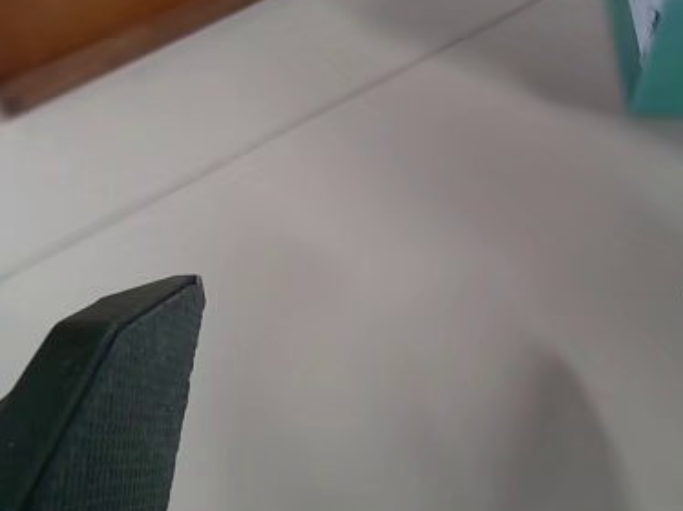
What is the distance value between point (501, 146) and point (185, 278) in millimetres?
93

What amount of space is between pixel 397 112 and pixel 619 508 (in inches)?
4.12

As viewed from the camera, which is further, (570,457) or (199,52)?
(199,52)

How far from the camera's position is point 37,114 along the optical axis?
184mm

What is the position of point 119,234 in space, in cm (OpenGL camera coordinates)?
(-4.8, 0.5, -16.0)

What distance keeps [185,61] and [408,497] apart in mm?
130

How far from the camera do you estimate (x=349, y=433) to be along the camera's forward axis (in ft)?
0.41

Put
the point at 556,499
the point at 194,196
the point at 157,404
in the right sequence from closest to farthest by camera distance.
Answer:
the point at 157,404 → the point at 556,499 → the point at 194,196

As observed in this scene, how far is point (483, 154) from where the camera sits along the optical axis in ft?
0.55

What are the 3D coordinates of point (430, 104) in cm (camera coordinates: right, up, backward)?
(2.2, 3.8, -17.9)

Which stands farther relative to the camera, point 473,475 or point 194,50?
point 194,50

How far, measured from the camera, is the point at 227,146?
0.572 ft

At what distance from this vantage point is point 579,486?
117 mm

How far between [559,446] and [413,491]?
26 millimetres

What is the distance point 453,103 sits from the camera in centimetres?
17.8

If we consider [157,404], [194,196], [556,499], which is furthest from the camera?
[194,196]

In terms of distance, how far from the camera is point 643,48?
16.4cm

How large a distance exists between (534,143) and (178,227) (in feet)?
0.28

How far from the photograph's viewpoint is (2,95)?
0.604ft

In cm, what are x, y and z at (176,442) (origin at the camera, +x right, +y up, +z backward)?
(-2.1, -2.4, -9.4)

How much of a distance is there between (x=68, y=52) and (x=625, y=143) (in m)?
0.14

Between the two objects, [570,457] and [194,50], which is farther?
[194,50]

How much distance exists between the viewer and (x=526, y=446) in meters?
0.12
